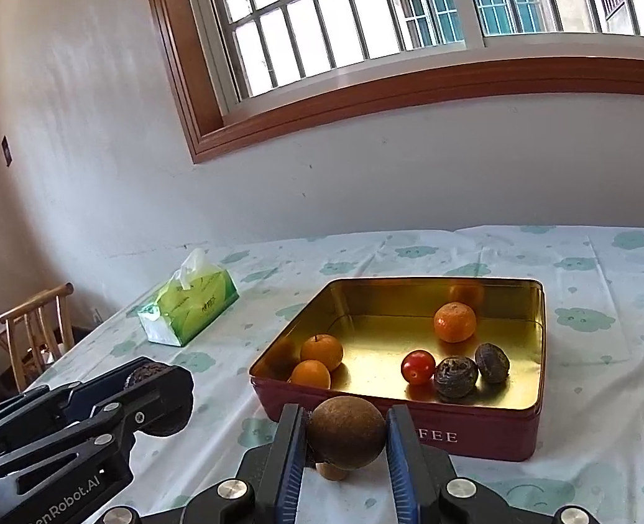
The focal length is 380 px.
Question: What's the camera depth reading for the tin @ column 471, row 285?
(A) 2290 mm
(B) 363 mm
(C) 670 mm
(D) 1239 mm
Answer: (B)

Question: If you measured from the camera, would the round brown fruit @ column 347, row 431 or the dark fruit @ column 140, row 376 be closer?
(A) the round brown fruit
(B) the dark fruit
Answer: (A)

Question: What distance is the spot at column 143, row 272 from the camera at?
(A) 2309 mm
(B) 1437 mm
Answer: (B)

